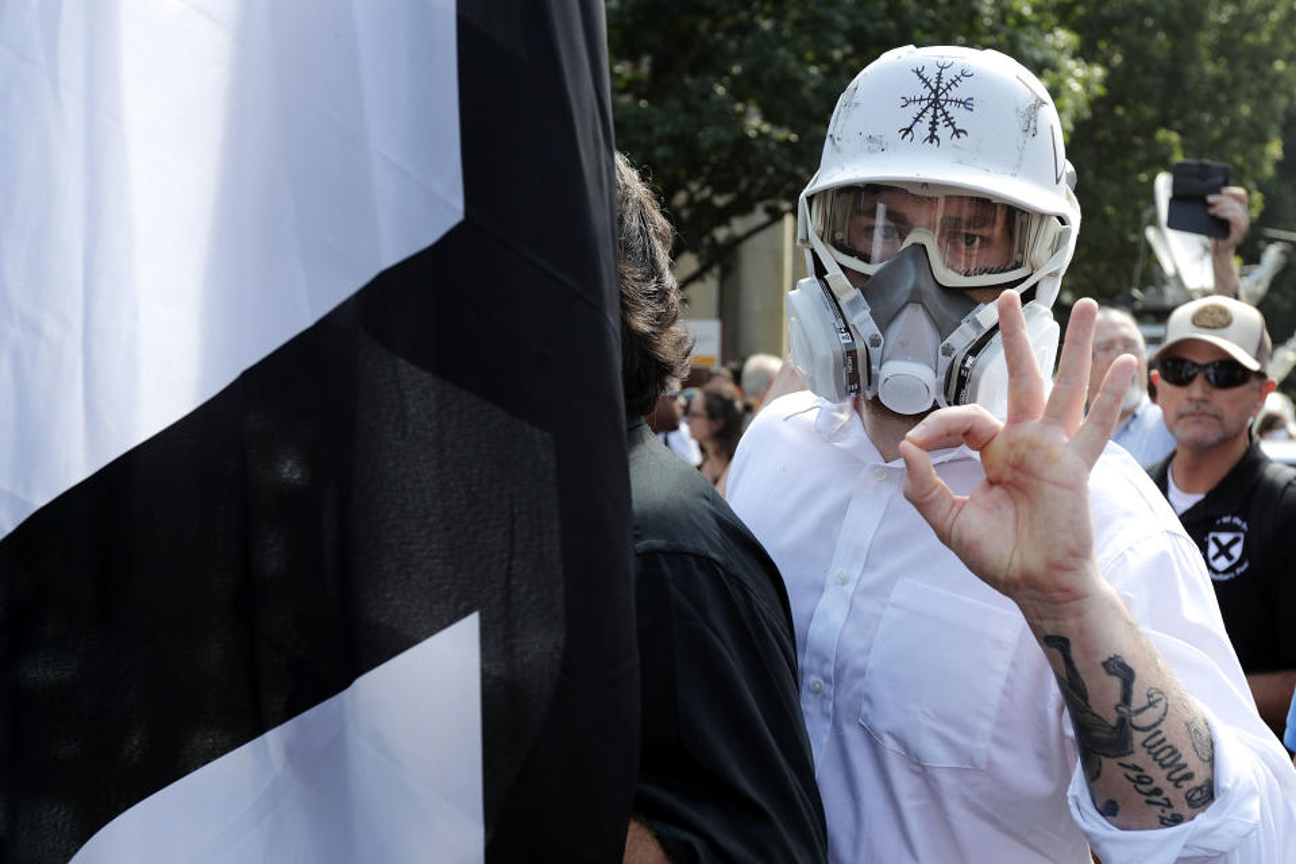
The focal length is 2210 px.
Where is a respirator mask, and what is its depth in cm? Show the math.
Position in the image: (917, 294)
Opposite edges: (790, 332), (1065, 240)
Size in the image = √((1065 - 790)² + (332 - 240)²) = 290 px
Physical size ≈ 26.0 cm
Depth = focal length · physical size / size in the image = 2210 · 26.0 / 290 = 198.1 cm
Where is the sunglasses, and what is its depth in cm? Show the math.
Position in the image: (1211, 371)
Opposite edges: (1157, 369), (1258, 373)
Size in the image = √((1258 - 1157)² + (373 - 369)²) = 101 px
Physical size ≈ 14.7 cm
Depth = focal length · physical size / size in the image = 2210 · 14.7 / 101 = 321.7 cm
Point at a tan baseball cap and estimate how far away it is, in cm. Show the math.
Position in the image: (1221, 330)
Opposite edges: (1167, 321), (1272, 343)
Size in the image = √((1272 - 1167)² + (343 - 321)²) = 107 px
Physical size ≈ 16.0 cm
Depth = focal length · physical size / size in the image = 2210 · 16.0 / 107 = 330.5 cm
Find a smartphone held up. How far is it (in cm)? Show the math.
Position in the image: (1195, 196)
Opposite edges: (1194, 232), (1200, 159)
Size in the image = √((1200 - 1194)² + (232 - 159)²) = 73 px
Physical size ≈ 13.5 cm
Depth = focal length · physical size / size in the image = 2210 · 13.5 / 73 = 408.7 cm
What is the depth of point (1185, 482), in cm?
308.5
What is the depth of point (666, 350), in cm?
183.5
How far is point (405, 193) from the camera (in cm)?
151.7
